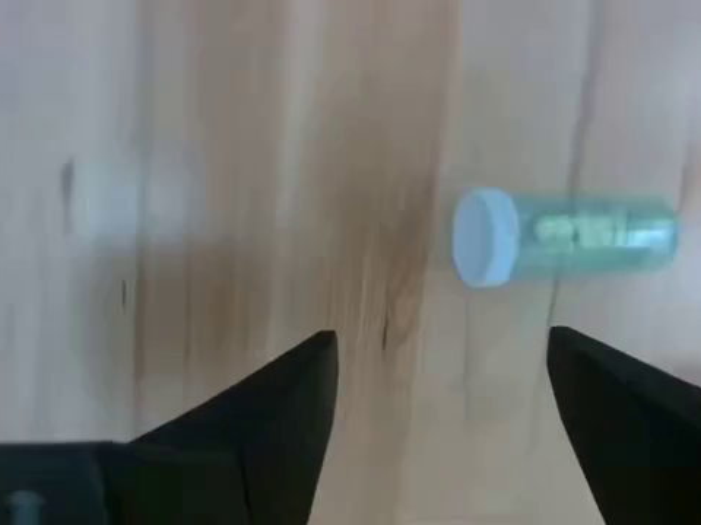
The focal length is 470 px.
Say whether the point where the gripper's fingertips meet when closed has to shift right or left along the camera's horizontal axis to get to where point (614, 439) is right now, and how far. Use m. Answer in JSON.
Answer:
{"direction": "right", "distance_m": 0.023}

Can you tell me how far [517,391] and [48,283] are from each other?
0.138 meters

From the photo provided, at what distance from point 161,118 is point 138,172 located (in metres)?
0.015

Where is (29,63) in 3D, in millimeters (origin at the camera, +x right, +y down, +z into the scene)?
(-76, -47, 120)

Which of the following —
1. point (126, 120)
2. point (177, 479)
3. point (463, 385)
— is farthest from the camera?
point (463, 385)

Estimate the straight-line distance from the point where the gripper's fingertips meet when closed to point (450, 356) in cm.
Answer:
4.0

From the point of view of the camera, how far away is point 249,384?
79 millimetres

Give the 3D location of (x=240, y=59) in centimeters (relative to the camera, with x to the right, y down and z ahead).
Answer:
(-2.8, -5.3, 12.6)

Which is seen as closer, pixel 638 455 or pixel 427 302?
pixel 638 455

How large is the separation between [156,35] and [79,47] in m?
0.018

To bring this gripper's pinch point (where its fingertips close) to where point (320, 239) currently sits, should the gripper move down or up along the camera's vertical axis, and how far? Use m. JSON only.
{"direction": "up", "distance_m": 0.027}

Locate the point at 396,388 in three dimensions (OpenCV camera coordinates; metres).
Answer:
(0.014, 0.039, 0.144)

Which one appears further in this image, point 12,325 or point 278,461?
point 12,325

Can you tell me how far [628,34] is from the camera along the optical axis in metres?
0.140

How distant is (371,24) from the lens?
0.425 ft

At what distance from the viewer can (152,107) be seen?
125mm

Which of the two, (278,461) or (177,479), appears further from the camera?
(278,461)

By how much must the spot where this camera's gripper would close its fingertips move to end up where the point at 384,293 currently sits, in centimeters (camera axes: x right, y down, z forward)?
(-1.1, -1.1, 3.2)

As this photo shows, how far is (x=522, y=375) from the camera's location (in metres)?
0.150

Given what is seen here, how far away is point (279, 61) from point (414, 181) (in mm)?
48

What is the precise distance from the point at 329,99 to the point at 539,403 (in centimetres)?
11.7

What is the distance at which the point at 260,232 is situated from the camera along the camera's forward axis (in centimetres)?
13.2

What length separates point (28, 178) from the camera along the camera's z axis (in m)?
0.123

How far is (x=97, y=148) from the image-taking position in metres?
0.124

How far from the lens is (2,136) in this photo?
0.121 m

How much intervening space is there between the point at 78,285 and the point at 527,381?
0.441 ft

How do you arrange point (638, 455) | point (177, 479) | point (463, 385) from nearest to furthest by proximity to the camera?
1. point (177, 479)
2. point (638, 455)
3. point (463, 385)
